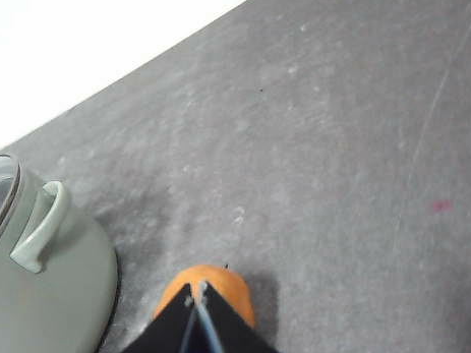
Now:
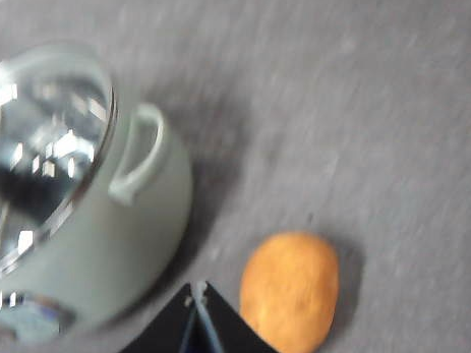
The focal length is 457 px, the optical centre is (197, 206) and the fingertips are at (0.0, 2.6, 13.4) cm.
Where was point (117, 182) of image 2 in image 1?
[19, 244]
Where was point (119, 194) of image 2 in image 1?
[23, 257]
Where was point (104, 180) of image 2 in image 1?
[7, 246]
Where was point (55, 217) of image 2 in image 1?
out of view
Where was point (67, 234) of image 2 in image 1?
out of view
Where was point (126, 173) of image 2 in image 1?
[30, 237]
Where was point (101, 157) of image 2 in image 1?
[2, 223]
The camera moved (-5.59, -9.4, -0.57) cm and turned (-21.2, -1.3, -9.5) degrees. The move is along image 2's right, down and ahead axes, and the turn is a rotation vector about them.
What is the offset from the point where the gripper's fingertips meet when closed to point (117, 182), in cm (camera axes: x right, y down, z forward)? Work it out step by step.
In image 1: (19, 244)
Lens distortion: small
Without the rotation = (19, 244) rotated by (21.2, 1.3, 9.5) degrees = (33, 41)
Disparity in y = 41 - 182 = -141 px
Pixels from centre = 41 - 206 = -165 px
Depth = (focal length × move down - pixels from centre × move ahead) / disparity = (457 × (-9.4) - (-165) × (-0.57)) / (-141) = (-4295.8 - 94.05) / (-141) = -4389.85 / (-141) = 31.1 cm
Right of the camera = (x - centre x) × depth / focal length = (117 - 197) × 31.1 / 457 = -5.4 cm
Down from the camera = (y - centre y) × depth / focal length = (182 - 206) × 31.1 / 457 = -1.6 cm
Offset = (right, down, depth) - fingertips = (-5.4, -1.6, 31.1) - (0.0, 2.6, 13.4) = (-5.4, -4.2, 17.7) cm
Is that point where the fingertips would close? no
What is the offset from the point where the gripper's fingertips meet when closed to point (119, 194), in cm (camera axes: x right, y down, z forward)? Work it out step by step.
In image 1: (23, 257)
Lens distortion: small
Without the rotation = (23, 257) rotated by (21.2, 1.3, 9.5) degrees = (36, 56)
Disparity in y = 56 - 194 = -138 px
Pixels from centre = 56 - 206 = -150 px
Depth = (focal length × move down - pixels from centre × move ahead) / disparity = (457 × (-9.4) - (-150) × (-0.57)) / (-138) = (-4295.8 - 85.5) / (-138) = -4381.3 / (-138) = 31.7 cm
Right of the camera = (x - centre x) × depth / focal length = (119 - 197) × 31.7 / 457 = -5.4 cm
Down from the camera = (y - centre y) × depth / focal length = (194 - 206) × 31.7 / 457 = -0.8 cm
Offset = (right, down, depth) - fingertips = (-5.4, -0.8, 31.7) - (0.0, 2.6, 13.4) = (-5.4, -3.4, 18.3) cm
Is that point where the fingertips would close? no
